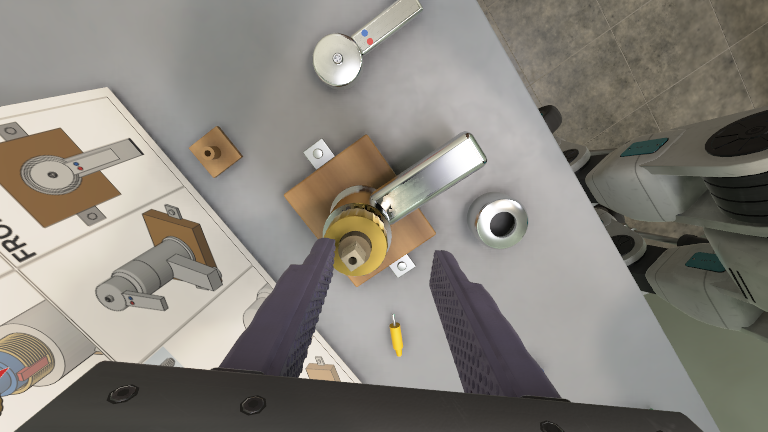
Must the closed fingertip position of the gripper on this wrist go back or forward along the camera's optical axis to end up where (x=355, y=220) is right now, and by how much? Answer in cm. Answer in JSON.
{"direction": "forward", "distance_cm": 2.8}

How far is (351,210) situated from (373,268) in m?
0.045

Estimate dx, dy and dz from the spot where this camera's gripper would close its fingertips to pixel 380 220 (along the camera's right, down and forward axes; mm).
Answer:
(-2, -25, 54)

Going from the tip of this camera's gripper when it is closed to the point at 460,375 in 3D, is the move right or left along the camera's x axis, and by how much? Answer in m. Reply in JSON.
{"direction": "right", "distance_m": 0.029}

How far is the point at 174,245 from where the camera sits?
0.301m

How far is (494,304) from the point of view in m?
0.141

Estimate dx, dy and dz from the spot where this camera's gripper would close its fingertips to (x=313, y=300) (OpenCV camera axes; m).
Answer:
(-0.028, 0.006, -0.070)

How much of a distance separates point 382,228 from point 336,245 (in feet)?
0.113

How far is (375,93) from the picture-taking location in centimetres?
32.1

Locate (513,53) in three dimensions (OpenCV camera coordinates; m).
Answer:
(0.424, -0.531, 1.105)

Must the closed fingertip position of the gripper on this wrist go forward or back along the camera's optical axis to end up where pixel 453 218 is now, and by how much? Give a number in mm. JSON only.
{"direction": "forward", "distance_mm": 146}

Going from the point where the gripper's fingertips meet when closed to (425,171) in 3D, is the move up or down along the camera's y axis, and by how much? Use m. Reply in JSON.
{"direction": "up", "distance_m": 0.064}

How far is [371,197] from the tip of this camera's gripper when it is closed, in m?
0.090

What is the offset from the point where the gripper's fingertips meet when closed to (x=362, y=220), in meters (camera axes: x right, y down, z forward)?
(-0.014, -0.025, 0.028)

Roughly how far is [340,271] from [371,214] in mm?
47

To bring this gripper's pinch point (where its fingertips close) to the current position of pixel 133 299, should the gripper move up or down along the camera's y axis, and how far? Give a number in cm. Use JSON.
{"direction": "down", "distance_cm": 3.7}

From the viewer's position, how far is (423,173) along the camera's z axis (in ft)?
0.890

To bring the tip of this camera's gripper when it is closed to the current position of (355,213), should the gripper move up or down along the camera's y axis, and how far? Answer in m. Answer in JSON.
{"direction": "up", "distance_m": 0.030}

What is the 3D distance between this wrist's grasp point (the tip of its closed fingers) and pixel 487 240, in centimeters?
15.7

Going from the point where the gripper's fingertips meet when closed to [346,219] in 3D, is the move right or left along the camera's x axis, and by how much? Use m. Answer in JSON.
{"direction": "left", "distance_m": 0.025}
